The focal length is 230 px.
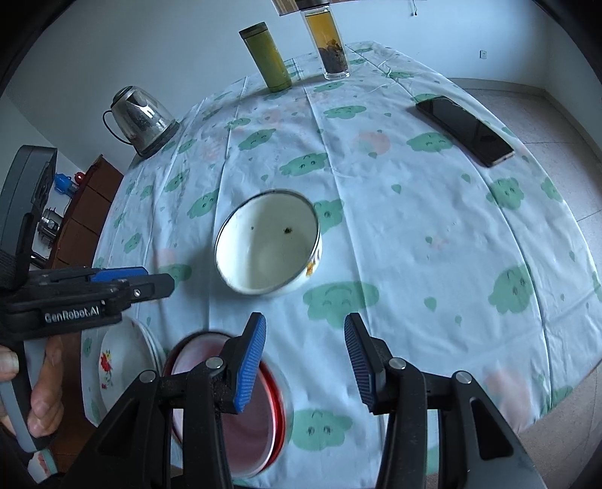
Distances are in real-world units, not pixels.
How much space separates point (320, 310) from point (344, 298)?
25mm

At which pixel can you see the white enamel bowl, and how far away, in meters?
(269, 242), 0.259 meters

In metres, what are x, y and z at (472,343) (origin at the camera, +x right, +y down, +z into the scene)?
(0.146, 0.073, 0.151)

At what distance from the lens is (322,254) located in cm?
23.2

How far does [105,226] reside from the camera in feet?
1.604

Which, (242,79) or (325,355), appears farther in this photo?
(242,79)

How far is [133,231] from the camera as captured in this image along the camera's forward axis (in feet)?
1.289

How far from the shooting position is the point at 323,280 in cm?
22.1

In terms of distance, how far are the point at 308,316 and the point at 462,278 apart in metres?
0.149

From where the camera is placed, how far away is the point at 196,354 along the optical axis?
16.9 centimetres

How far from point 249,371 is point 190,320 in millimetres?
206

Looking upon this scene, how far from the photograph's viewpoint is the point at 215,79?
1319mm

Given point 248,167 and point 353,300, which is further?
point 248,167

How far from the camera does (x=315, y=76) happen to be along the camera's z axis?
1.377 ft

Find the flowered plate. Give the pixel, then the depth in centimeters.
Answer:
(120, 361), 24.1 centimeters

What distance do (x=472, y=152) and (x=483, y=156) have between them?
0.056ft

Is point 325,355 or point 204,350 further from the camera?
point 325,355

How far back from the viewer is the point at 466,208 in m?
0.198

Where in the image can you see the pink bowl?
(245, 413)

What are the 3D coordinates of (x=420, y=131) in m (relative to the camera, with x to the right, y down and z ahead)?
(0.164, -0.180, 0.259)
